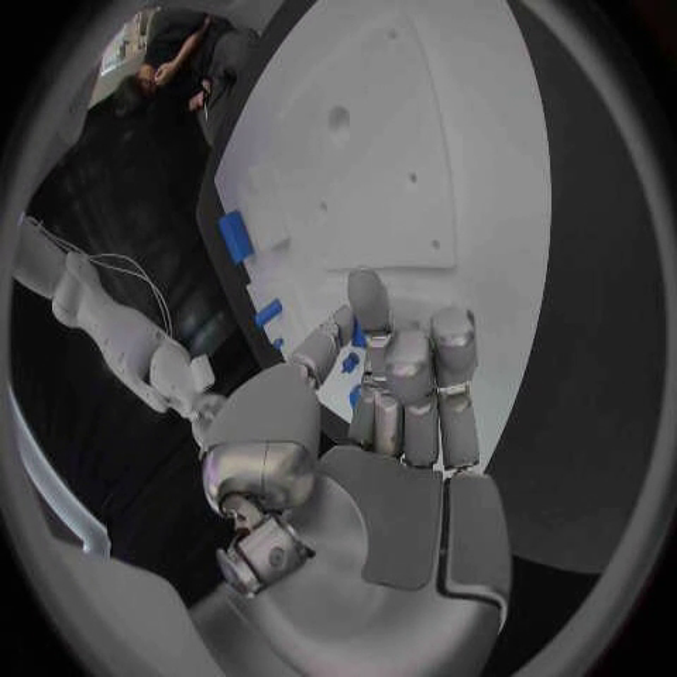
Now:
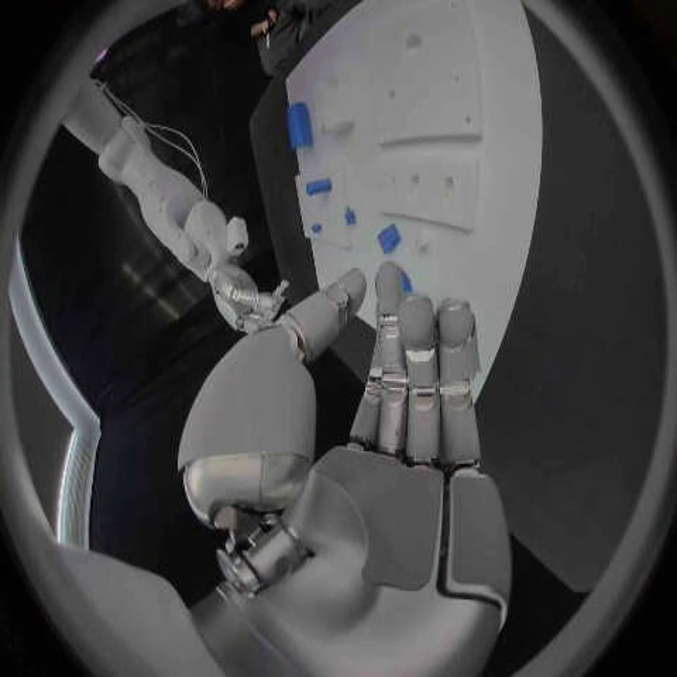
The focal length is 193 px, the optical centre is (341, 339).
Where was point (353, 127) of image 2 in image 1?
[290, 244]
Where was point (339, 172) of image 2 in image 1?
[287, 295]
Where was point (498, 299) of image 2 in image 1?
[485, 428]
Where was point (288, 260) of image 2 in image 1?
[261, 355]
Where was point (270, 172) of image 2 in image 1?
[224, 272]
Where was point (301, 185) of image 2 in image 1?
[254, 298]
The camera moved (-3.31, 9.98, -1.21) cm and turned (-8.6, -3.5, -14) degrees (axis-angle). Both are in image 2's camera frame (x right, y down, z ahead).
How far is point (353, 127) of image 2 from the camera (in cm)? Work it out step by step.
Match in image 1: (290, 244)
Lens distortion: too large to triangulate
Depth by eye ≈ 19.0 cm
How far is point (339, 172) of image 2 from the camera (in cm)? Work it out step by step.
Match in image 1: (287, 295)
Lens distortion: too large to triangulate
Depth by eye ≈ 23.1 cm
